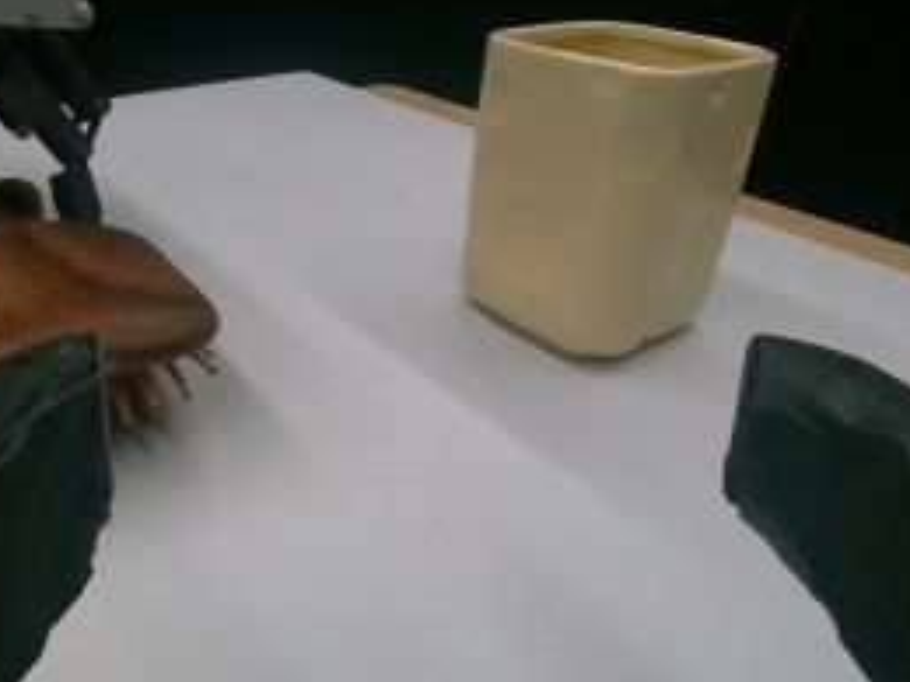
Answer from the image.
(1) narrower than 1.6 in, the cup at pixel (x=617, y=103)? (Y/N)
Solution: N
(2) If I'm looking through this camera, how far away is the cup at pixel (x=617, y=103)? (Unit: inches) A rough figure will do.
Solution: around 9 in
